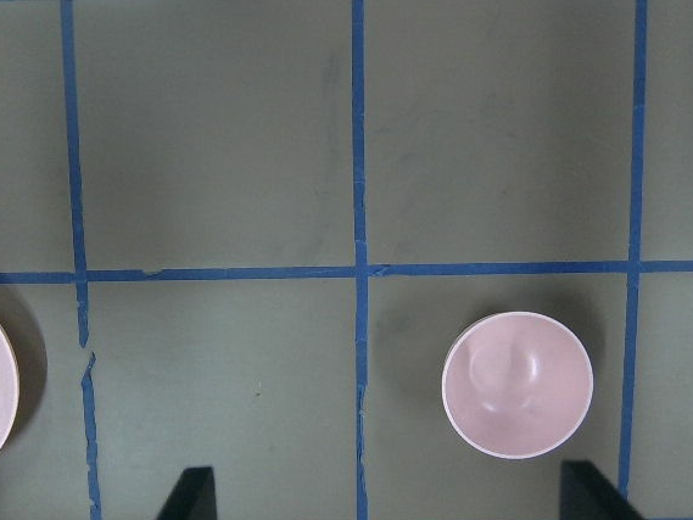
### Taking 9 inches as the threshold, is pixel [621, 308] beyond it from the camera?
Yes

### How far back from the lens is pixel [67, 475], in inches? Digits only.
19.8

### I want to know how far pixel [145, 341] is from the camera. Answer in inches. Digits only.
19.4

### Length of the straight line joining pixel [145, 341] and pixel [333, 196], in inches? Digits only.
8.1

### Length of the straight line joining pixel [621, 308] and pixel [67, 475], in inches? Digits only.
20.2

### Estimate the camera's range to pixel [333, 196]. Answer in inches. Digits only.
18.9

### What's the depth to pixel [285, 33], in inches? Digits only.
18.4

